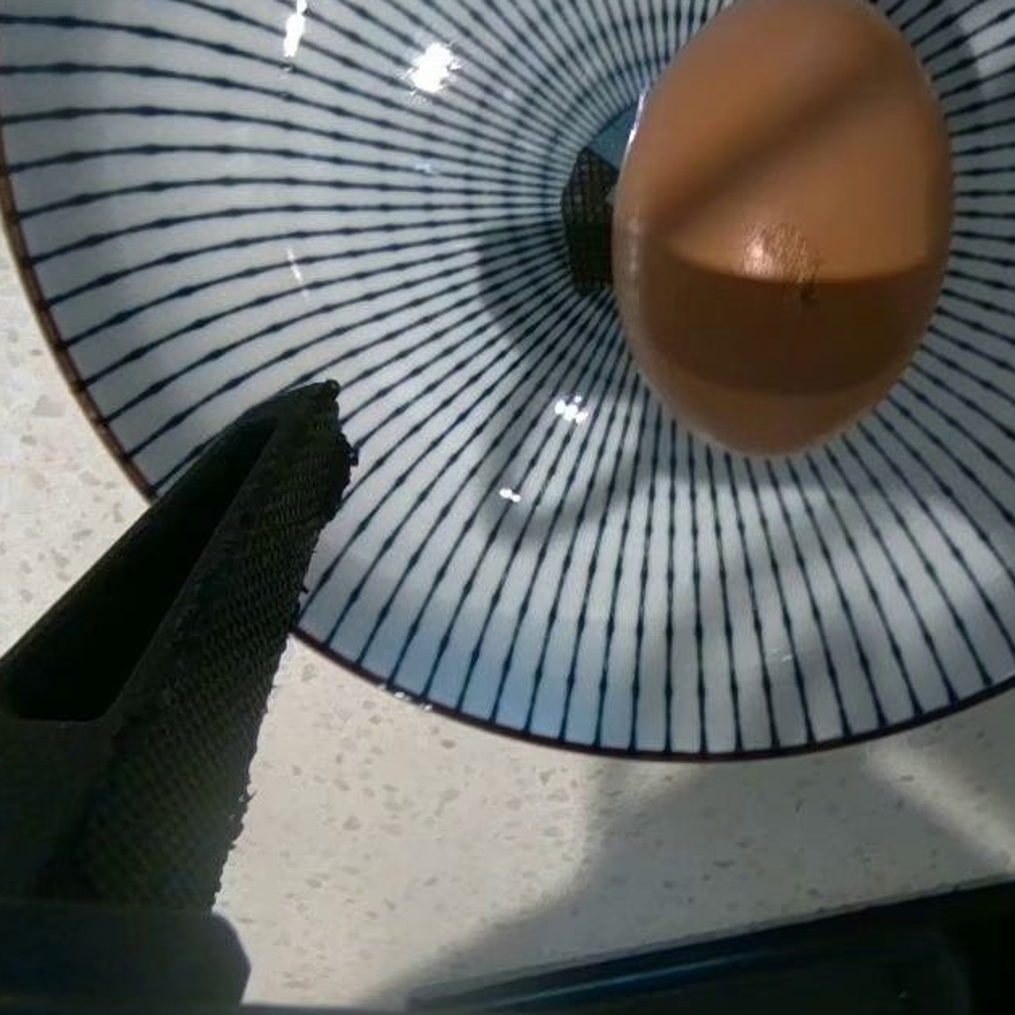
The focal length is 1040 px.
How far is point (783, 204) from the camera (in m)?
0.114
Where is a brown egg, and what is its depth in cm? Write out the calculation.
Position in the image: (786, 181)
Edge pixels: (614, 220), (949, 220)
Size in pixels = 949 - 614 = 335 px
True size ~ 3.8 cm
Depth = focal length * true size / size in pixels = 1040 * 3.8 / 335 = 11.8 cm
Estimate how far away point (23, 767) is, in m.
0.070
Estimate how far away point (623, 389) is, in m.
0.166
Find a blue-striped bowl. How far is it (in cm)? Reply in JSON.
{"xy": [305, 92], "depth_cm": 14.5}
